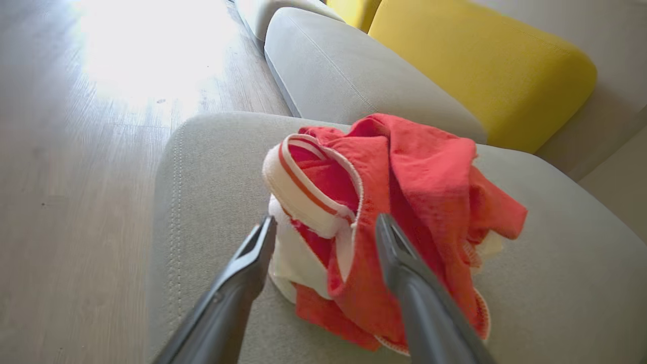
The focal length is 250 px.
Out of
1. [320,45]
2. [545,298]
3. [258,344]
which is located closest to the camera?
[258,344]

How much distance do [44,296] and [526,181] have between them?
929mm

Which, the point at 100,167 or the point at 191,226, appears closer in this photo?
the point at 191,226

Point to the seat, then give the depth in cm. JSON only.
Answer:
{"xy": [212, 167], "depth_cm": 28.5}

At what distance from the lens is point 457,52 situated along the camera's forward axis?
0.962 m

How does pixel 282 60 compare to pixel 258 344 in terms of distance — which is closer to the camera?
pixel 258 344

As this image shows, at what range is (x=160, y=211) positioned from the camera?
0.832ft

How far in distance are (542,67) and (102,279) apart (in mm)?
1240

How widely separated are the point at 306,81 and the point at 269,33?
61.3cm

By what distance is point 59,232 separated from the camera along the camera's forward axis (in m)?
0.506

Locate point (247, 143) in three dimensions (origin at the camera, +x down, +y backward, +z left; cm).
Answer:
(-4.8, -32.2, 9.7)

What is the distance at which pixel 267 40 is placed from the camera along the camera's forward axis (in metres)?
1.300

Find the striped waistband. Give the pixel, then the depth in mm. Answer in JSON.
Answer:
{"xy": [303, 191], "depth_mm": 133}

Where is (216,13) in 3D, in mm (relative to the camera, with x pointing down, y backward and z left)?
(-1398, -2050, 883)

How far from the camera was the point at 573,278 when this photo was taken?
303 millimetres

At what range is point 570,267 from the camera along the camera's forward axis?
0.319 meters

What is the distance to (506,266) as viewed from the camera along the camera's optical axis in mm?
279

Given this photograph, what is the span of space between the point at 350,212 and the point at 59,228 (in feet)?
2.269

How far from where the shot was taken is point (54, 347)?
37.7 cm
